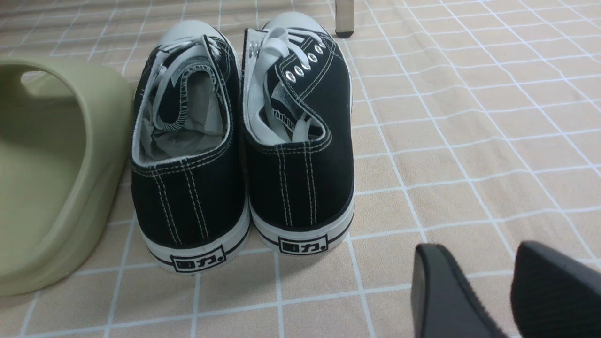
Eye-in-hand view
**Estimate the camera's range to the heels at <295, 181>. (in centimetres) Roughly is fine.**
23 centimetres

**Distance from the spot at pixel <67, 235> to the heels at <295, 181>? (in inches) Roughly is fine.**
6 inches

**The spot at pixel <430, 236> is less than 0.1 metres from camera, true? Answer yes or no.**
no

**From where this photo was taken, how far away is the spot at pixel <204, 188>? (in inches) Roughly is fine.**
9 inches

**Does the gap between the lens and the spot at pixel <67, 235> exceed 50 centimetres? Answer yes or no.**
no

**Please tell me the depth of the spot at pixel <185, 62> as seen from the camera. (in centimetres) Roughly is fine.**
29 centimetres

